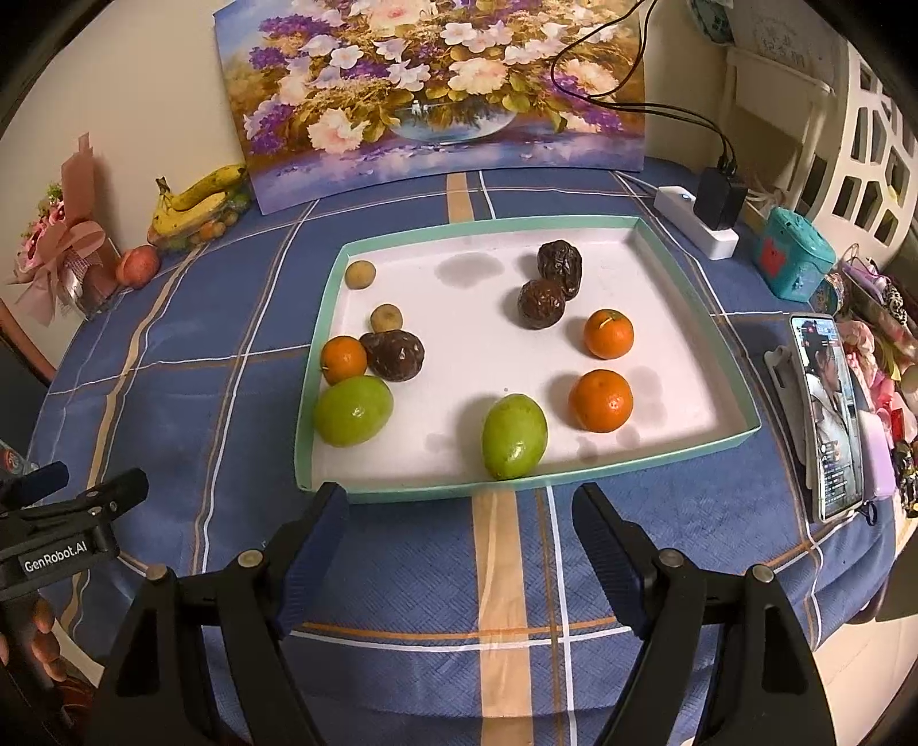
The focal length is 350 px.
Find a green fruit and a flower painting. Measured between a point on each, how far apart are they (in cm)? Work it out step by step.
Green fruit: at (514, 436), depth ≈ 17.4 cm
Flower painting: at (425, 104), depth ≈ 34.3 cm
Offset in the image plane ≈ 40.3 cm
Depth offset = 34.3 − 17.4 = 16.9 cm
Straight-line distance = √(offset in the image plane² + depth offset²) = √(40.3² + 16.9²) = 43.7 cm
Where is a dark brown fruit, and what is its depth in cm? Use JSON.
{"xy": [559, 260], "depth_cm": 25.4}
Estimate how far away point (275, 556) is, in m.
0.07
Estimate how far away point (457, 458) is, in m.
0.21
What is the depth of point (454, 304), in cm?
27.4
